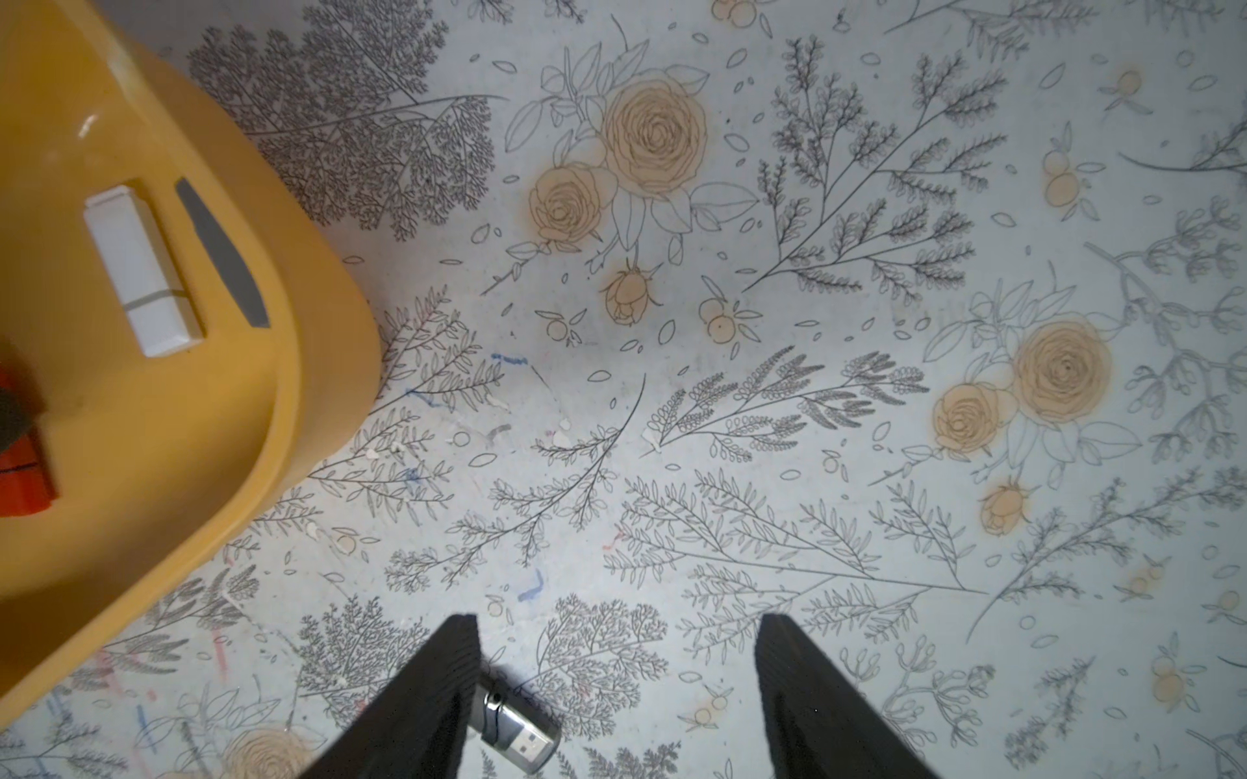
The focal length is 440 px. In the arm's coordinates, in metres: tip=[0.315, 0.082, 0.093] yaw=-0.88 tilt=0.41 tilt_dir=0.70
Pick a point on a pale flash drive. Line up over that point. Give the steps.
Pale flash drive: at (513, 726)
Spot straight below the gripper: (620, 511)
Gap right in the picture ≈ -0.043 m
Gap up in the picture ≈ -0.080 m
Picture right, in the arm's axes = (cos(yaw), sin(yaw)) = (cos(-0.88), sin(-0.88)) = (0.637, -0.771)
Picture up, in the arm's axes = (-sin(yaw), cos(yaw)) = (0.771, 0.637)
Move = gap right * picture right + gap up * picture up = -0.043 * (0.637, -0.771) + (-0.080) * (0.771, 0.637) = (-0.089, -0.018) m
Goal = tip + move = (0.315, 0.082) + (-0.089, -0.018) = (0.226, 0.064) m
Distance to move = sqrt((-0.089)^2 + (-0.018)^2) = 0.091 m
Lined up before the move (within 0.02 m)? 0.091 >= 0.02, so no
